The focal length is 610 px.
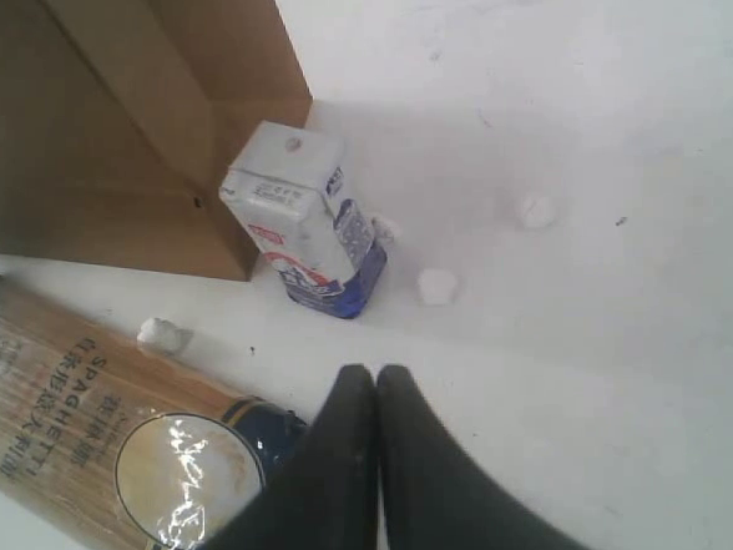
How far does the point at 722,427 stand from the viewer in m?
0.27

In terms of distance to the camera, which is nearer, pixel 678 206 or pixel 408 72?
pixel 678 206

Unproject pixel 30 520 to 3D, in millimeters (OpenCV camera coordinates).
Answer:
(-164, 119, 306)

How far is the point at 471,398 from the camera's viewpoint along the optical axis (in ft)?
0.97

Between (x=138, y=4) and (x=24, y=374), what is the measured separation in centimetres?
19.3

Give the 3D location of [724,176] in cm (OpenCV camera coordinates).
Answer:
(19.0, -5.2, 32.8)

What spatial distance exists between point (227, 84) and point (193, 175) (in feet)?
0.21

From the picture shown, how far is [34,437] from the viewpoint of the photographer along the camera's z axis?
0.30 meters

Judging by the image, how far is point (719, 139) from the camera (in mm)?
341

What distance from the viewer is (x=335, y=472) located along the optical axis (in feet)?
0.27

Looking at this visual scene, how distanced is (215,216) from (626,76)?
10.27 inches

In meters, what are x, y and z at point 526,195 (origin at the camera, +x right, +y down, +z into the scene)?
(0.090, -0.045, 0.346)

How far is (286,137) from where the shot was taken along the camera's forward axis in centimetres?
25.9

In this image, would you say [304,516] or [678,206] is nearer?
[304,516]

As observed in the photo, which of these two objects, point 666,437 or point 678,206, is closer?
point 666,437

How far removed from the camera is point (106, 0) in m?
0.22

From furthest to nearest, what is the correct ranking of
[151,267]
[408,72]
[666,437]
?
[408,72], [151,267], [666,437]

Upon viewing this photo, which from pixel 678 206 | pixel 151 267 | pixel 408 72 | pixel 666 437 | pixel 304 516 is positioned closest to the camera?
pixel 304 516

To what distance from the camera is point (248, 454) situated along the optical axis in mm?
271

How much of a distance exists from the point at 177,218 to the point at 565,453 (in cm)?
21.4

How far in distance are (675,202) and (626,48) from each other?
121mm

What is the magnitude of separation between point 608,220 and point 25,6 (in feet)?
0.92

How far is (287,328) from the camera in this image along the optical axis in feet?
1.09
